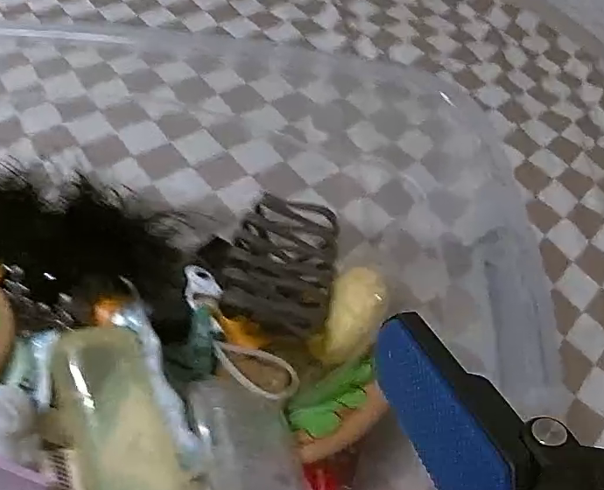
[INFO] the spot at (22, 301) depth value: 29.1 cm.
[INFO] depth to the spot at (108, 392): 24.4 cm.
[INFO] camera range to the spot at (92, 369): 24.7 cm.
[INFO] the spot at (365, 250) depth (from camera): 45.0 cm.
